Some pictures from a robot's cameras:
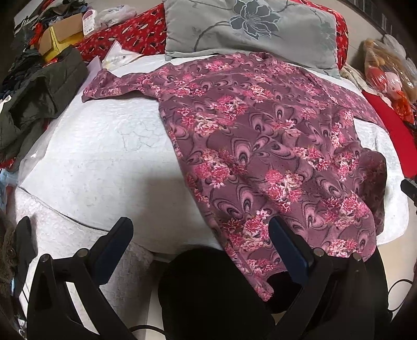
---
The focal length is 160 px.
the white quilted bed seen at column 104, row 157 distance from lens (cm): 24.2
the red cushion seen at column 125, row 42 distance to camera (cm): 47.0
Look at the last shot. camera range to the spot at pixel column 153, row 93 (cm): 25.9
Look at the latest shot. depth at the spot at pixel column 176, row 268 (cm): 16.6
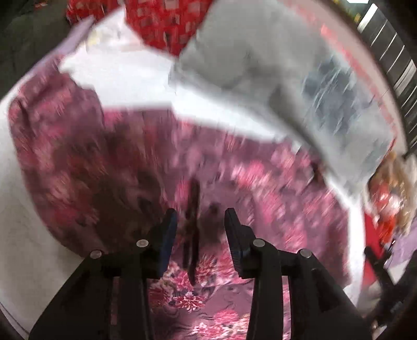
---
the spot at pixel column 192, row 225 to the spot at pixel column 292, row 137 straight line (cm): 26.7
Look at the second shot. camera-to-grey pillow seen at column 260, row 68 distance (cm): 20.2
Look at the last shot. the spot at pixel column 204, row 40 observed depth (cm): 19.9
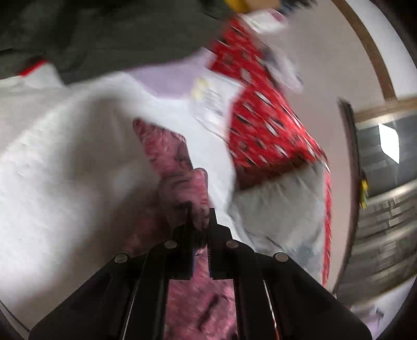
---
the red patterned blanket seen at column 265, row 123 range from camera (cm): 40.0
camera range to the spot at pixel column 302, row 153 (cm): 38.1
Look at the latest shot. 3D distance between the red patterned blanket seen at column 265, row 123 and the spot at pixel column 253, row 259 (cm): 40.6
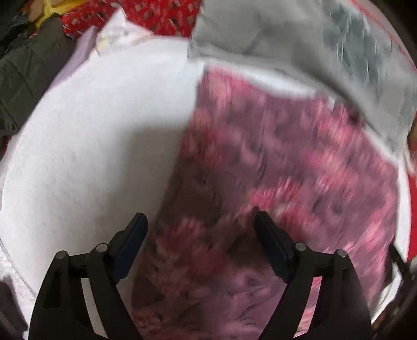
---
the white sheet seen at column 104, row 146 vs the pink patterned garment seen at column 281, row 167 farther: white sheet
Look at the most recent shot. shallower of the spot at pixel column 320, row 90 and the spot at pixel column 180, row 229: spot at pixel column 180, row 229
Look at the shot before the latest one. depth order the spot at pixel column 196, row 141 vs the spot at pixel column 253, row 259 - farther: spot at pixel column 196, row 141
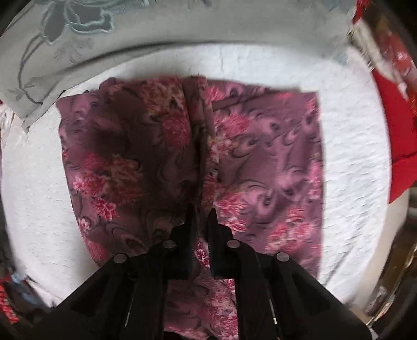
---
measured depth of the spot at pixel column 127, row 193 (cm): 13.3
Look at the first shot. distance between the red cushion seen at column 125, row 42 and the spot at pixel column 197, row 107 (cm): 60.4
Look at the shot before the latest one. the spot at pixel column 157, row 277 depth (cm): 8.9
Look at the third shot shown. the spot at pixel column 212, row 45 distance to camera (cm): 35.2
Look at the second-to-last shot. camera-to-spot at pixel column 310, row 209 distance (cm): 10.3
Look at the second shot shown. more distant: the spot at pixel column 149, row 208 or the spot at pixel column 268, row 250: spot at pixel column 149, row 208
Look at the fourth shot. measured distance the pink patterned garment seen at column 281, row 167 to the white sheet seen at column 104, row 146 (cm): 17.2
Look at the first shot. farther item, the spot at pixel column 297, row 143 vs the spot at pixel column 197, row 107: spot at pixel column 197, row 107
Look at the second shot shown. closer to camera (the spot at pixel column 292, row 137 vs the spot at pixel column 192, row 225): spot at pixel column 192, row 225
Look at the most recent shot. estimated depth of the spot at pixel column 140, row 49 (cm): 13.7
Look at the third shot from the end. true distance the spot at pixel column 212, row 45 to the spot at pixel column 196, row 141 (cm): 29.7
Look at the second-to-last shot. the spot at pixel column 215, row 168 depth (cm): 12.1
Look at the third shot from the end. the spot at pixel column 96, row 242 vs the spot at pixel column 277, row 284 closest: spot at pixel column 277, row 284
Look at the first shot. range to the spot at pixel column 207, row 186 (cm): 19.5
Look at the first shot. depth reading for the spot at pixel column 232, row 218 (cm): 18.5
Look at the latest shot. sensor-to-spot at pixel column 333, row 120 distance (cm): 14.8
